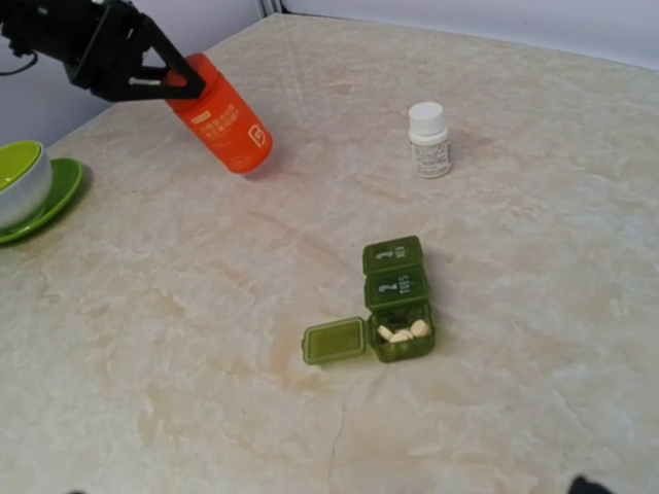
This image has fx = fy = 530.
(1) Would the bowl at 26,172 be on the left or right hand side of a person facing the camera head-on?
A. left B. right
Solution: B
(2) Pushing it toward the image centre, which direction does the bowl at 26,172 go: left or right?
A. left B. right
Solution: B
